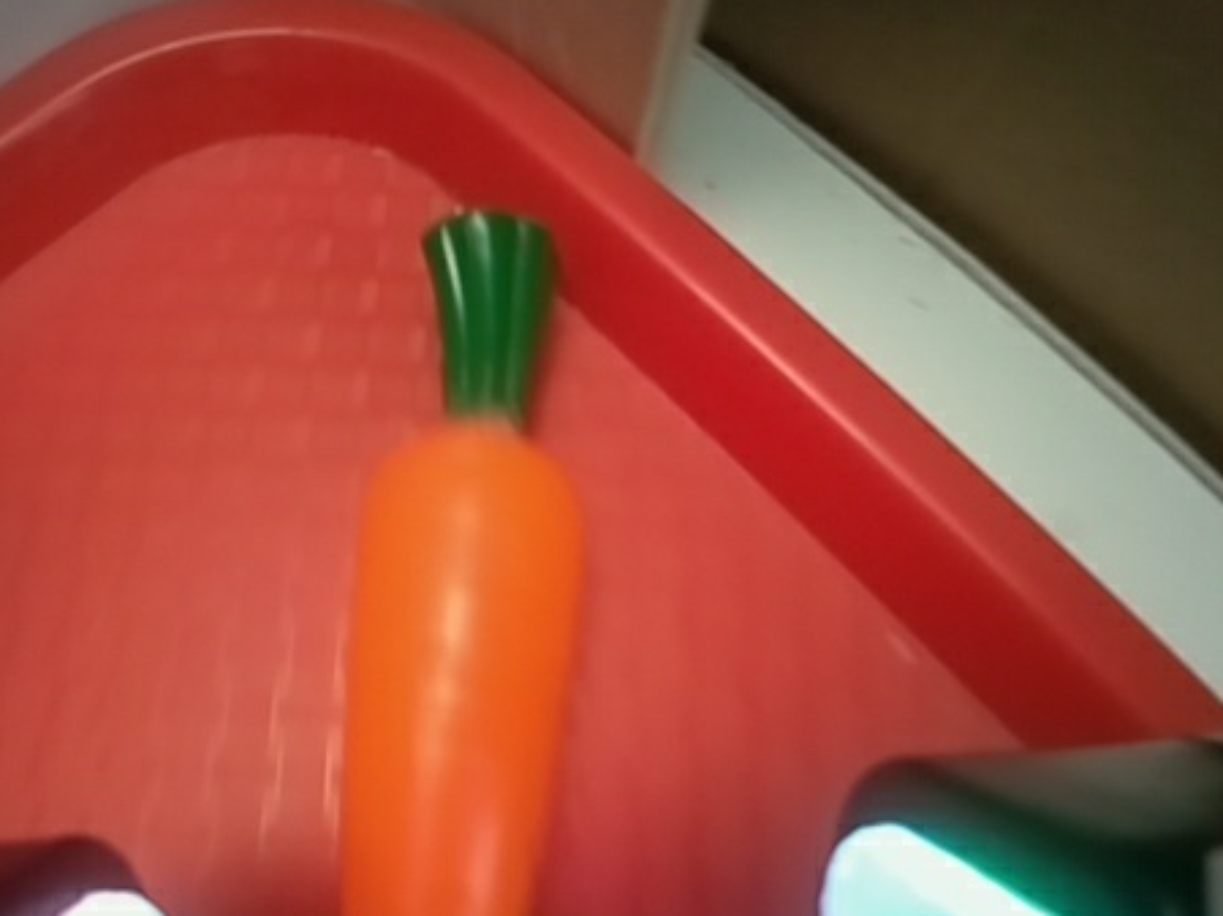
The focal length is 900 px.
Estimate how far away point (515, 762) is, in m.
0.106
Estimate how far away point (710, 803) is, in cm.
12.4
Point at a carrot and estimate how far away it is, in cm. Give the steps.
Position in the image: (474, 542)
Edge pixels: (345, 703), (561, 725)
Size in pixels = sqrt((561 - 345)^2 + (725 - 703)^2) = 217 px
Physical size ≈ 2.6 cm
Distance from the camera = focal length * physical size / size in pixels = 900 * 2.6 / 217 = 10.8 cm
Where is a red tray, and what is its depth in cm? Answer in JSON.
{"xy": [39, 428], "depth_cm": 13.6}
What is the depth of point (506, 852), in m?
0.104
